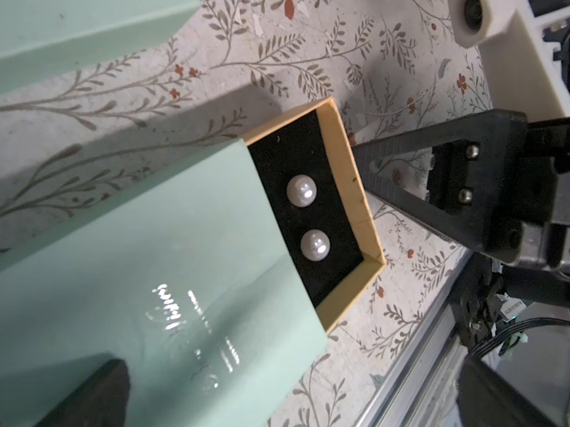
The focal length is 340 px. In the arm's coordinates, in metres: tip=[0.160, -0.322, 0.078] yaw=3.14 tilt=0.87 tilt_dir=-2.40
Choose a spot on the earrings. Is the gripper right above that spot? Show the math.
Earrings: pixel (301, 191)
Where the gripper would land: (236, 346)
Error right in the image: about 0.047 m
Error up in the image: about 0.052 m
Image right, in the arm's axes = (cos(yaw), sin(yaw)) = (cos(3.14), sin(3.14)) = (-1.000, 0.002)
Image up, in the arm's axes = (-sin(yaw), cos(yaw)) = (-0.002, -1.000)
Move = error right * image right + error up * image up = 0.047 * (-1.000, 0.002) + 0.052 * (-0.002, -1.000) = (-0.047, -0.052) m
Target = tip + move = (0.160, -0.322) + (-0.047, -0.052) = (0.113, -0.374) m
Distance to move = sqrt((-0.047)^2 + (-0.052)^2) = 0.070 m
Lined up (within 0.02 m)? 0.070 >= 0.02, so no
